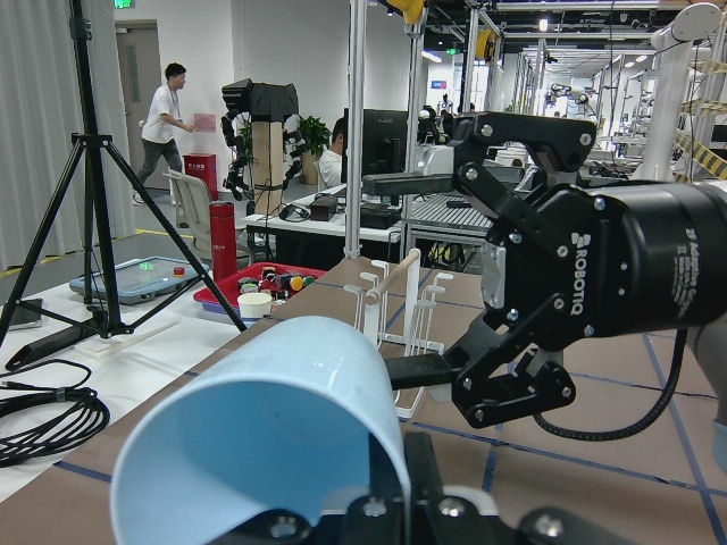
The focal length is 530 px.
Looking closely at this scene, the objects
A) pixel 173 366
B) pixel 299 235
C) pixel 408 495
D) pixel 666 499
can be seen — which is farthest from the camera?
pixel 299 235

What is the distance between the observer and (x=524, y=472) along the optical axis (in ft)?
2.08

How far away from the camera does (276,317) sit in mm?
1050

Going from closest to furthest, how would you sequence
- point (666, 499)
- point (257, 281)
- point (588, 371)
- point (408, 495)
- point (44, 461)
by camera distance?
point (408, 495) < point (666, 499) < point (44, 461) < point (588, 371) < point (257, 281)

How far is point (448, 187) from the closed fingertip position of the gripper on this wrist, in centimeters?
11.6

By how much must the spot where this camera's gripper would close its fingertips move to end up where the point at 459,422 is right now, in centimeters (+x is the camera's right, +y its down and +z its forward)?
(11.7, 14.8, 57.0)

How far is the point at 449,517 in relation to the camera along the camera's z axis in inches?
4.33

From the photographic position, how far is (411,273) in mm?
884

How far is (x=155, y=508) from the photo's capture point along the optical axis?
145 mm

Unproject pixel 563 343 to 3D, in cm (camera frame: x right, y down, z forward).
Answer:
(9.2, 3.2, 24.5)

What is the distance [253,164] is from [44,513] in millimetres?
1785

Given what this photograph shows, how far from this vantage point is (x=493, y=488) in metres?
0.61

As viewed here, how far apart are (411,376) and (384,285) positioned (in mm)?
470

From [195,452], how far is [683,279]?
8.23 inches

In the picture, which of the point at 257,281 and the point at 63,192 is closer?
the point at 63,192

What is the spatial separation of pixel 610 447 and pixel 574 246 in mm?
560

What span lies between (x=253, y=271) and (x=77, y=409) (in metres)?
0.72

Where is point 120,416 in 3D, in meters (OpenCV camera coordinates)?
(-0.394, 0.227, 0.845)

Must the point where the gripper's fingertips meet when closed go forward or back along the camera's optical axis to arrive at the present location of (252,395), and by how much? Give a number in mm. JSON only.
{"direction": "forward", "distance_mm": 41}

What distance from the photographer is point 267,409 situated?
0.671ft

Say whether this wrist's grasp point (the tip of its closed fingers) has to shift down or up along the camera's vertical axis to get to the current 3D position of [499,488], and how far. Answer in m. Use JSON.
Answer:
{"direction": "down", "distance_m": 0.189}

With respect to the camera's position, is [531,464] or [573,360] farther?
[573,360]

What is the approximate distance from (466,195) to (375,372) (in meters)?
0.10

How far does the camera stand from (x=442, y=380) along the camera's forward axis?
0.26 meters

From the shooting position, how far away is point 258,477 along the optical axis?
18.6 cm

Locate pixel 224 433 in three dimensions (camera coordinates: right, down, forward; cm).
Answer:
(-4.9, 5.5, 18.1)

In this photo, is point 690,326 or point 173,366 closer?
point 690,326
